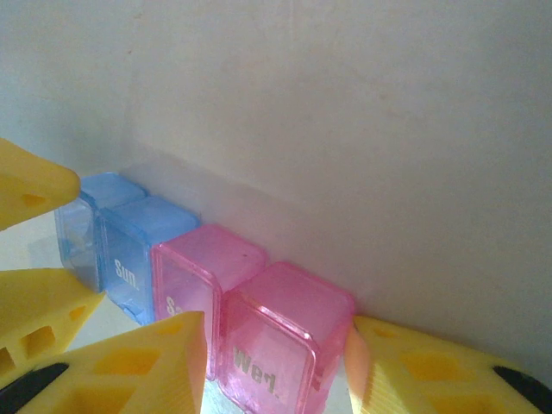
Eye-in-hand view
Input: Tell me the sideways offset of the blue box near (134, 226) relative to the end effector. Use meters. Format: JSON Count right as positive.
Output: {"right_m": -0.043}
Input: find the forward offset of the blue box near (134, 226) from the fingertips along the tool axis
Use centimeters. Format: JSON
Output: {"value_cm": 1.8}
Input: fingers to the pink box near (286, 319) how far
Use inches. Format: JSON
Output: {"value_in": 0.9}
